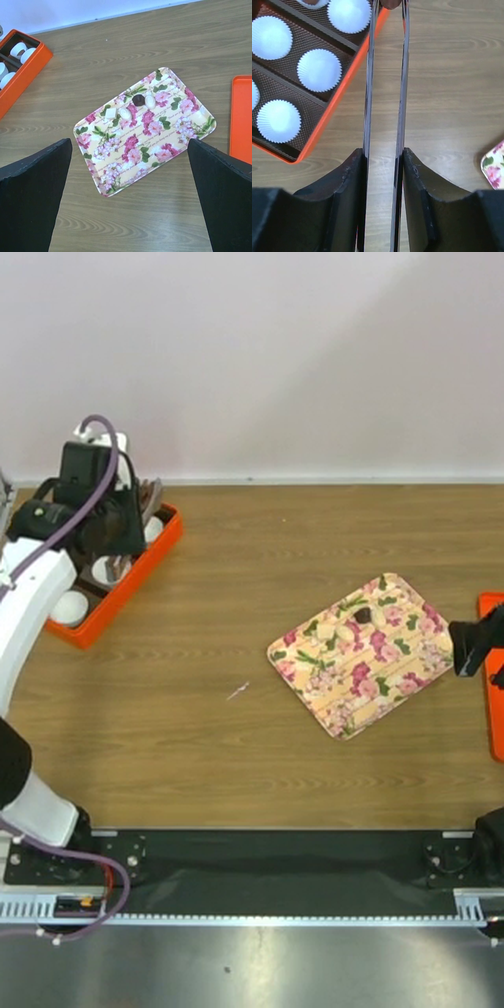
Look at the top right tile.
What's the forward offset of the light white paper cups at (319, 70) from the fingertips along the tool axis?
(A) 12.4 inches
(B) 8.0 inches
B
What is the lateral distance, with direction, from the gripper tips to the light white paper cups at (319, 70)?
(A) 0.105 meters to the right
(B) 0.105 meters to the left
B
